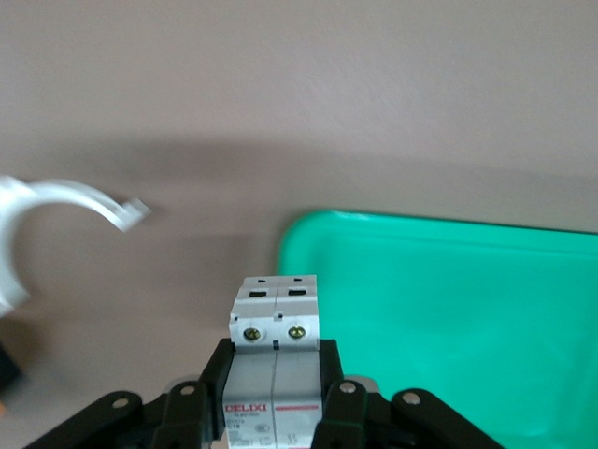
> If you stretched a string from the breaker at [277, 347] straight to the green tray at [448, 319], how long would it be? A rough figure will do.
23 centimeters.
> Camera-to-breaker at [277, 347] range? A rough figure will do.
15 centimeters.
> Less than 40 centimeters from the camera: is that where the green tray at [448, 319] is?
Yes.
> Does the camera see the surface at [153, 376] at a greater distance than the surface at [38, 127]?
Yes.
